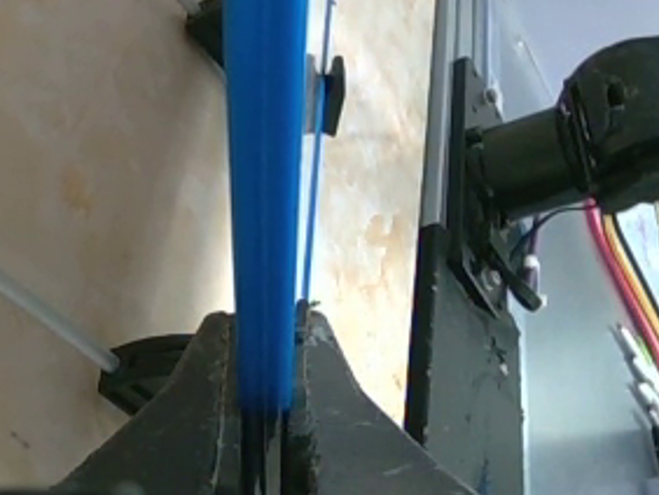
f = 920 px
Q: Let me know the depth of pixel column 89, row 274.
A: Roughly 255 mm.
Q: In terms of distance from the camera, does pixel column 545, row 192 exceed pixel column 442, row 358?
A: Yes.
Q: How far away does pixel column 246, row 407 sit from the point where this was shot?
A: Roughly 101 mm.
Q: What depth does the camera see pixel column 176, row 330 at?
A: Roughly 285 mm.
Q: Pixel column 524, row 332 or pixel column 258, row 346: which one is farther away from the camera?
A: Pixel column 524, row 332.
